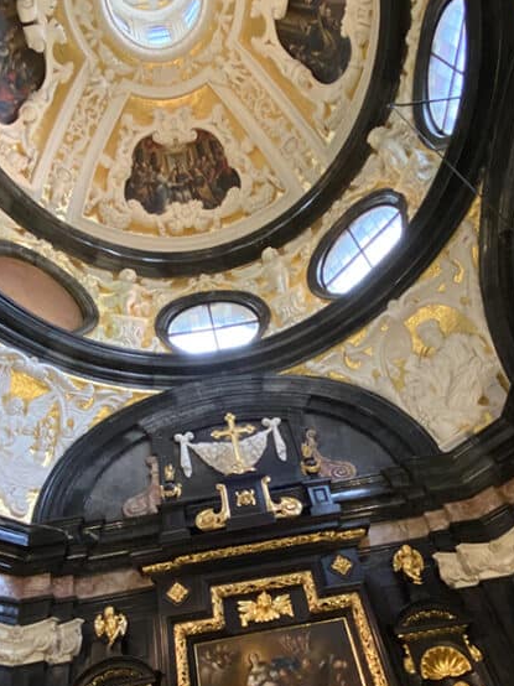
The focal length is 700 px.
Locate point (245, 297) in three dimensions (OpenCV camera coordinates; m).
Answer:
(-0.25, -0.86, 14.48)

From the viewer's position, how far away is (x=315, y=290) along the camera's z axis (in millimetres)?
13990

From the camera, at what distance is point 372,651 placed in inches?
355

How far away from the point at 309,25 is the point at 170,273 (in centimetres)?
541

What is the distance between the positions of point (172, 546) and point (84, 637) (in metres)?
1.80

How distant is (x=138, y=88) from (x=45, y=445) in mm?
7945

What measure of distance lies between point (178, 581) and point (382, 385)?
5071mm

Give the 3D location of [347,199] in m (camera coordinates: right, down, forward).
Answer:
(1.72, -2.68, 13.94)

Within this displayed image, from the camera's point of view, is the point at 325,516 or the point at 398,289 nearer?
the point at 325,516

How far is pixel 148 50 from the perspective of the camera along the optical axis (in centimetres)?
1523

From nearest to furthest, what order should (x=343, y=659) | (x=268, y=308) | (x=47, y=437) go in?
(x=343, y=659) < (x=47, y=437) < (x=268, y=308)

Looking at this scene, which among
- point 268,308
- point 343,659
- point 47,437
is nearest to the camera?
point 343,659

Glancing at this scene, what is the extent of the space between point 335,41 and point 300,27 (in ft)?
3.18

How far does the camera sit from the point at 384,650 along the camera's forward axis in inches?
358

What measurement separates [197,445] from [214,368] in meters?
1.82

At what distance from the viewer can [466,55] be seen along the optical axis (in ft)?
34.6

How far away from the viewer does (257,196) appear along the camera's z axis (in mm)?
15139

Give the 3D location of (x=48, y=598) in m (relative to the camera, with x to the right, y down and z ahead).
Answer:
(-3.06, 3.77, 9.84)

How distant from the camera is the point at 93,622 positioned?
9.81 metres

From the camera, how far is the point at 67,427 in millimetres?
12181

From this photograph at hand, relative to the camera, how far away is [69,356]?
12.5m

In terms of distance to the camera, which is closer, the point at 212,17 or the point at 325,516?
the point at 325,516

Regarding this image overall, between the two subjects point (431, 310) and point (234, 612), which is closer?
point (234, 612)
